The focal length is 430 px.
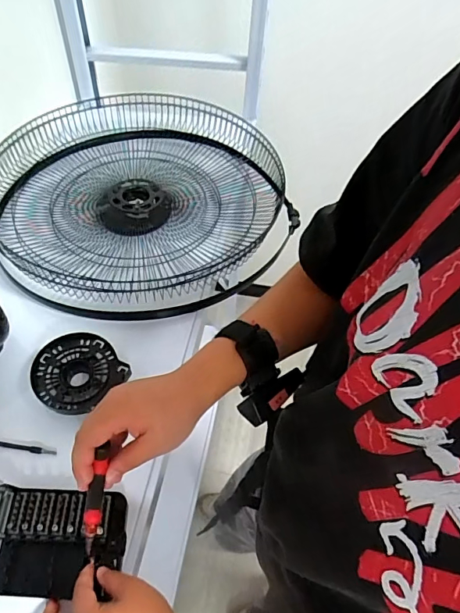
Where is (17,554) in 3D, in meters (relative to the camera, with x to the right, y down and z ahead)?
(-0.227, 0.265, 0.406)

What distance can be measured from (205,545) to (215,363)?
1.081 metres

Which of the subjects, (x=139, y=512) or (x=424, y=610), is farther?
(x=139, y=512)

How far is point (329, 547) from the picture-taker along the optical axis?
301 millimetres

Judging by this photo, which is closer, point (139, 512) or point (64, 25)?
point (139, 512)

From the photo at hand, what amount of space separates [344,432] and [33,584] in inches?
13.85

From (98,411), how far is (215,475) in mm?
1176

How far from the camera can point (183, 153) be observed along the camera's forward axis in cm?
88.9

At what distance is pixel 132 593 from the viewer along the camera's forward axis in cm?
35.0

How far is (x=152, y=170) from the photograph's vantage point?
0.827 metres

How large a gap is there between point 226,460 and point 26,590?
3.540 feet

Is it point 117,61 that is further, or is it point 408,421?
point 117,61

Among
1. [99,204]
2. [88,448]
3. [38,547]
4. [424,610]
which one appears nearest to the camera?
[424,610]

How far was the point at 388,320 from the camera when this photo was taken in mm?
279

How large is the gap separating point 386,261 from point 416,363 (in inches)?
3.85

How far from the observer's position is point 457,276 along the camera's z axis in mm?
245

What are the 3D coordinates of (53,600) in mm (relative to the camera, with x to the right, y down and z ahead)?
(-181, 301, 388)

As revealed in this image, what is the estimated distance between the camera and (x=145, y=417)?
35.2 cm

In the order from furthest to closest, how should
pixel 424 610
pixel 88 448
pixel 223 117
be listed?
pixel 223 117 > pixel 88 448 > pixel 424 610

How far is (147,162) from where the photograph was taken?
849 mm

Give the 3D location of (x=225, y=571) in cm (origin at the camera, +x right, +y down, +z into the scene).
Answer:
(-1.9, 78.8, 120.0)

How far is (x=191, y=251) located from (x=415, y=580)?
1.878 feet

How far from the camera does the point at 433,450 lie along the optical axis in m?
0.247
